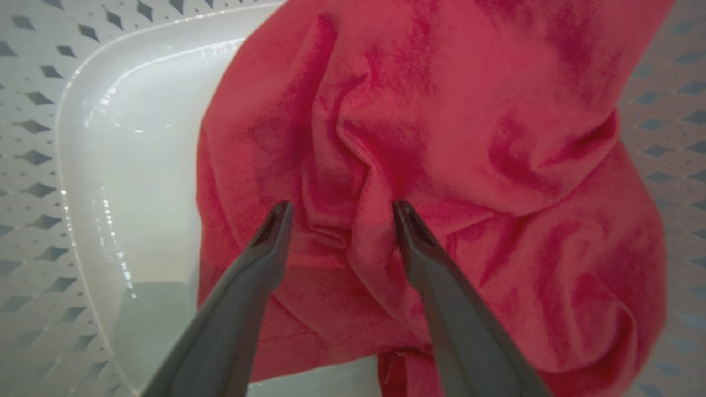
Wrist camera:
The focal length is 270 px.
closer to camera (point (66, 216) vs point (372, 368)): point (66, 216)
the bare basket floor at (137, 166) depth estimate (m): 0.116
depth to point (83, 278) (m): 0.111
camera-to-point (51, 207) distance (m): 0.104
